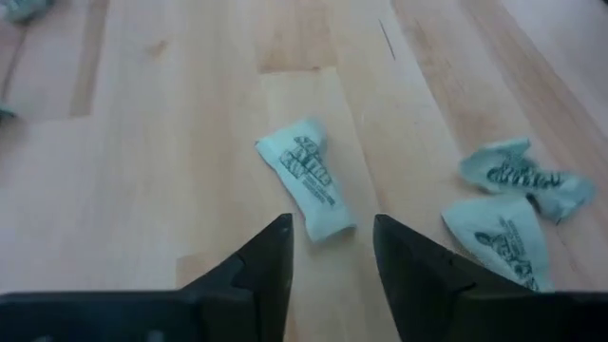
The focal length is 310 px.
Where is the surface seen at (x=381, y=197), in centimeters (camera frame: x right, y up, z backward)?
(3.3, -1.0, -13.7)

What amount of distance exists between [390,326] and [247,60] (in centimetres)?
15.0

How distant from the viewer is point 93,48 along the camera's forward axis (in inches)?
6.89

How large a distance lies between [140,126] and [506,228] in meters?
0.172

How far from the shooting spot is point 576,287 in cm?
12.1

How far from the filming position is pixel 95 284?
11.8cm

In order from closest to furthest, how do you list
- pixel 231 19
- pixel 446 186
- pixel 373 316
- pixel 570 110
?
pixel 373 316
pixel 446 186
pixel 570 110
pixel 231 19

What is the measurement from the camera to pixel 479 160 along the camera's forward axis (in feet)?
0.455

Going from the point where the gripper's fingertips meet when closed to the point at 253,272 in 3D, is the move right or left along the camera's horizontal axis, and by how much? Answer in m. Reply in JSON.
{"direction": "left", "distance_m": 0.021}

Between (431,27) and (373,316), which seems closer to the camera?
(373,316)

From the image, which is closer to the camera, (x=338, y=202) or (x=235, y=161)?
(x=338, y=202)

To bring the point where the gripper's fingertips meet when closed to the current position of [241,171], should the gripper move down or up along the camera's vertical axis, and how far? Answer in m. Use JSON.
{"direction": "up", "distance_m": 0.020}

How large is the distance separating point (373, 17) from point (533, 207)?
5.49 inches

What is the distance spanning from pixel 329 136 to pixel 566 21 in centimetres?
17.7

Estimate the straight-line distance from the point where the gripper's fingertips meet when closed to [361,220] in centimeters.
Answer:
2.6

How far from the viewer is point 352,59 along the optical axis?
0.575 ft

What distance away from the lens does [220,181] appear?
139 millimetres

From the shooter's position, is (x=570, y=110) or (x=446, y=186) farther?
(x=570, y=110)

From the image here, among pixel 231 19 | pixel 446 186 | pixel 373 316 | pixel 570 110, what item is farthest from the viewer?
pixel 231 19

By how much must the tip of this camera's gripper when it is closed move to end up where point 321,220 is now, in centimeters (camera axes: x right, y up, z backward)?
(-0.4, 0.1, -0.9)

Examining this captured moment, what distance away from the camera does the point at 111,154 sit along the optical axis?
144 millimetres

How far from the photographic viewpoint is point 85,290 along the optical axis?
0.395 feet

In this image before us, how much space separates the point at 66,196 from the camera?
0.134 m

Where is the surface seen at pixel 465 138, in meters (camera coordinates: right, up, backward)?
(0.079, 0.018, -0.152)

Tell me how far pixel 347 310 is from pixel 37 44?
221 mm

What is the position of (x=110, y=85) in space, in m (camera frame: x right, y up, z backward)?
(-0.105, 0.047, -0.163)

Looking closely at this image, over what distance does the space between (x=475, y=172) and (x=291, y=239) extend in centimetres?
9.6
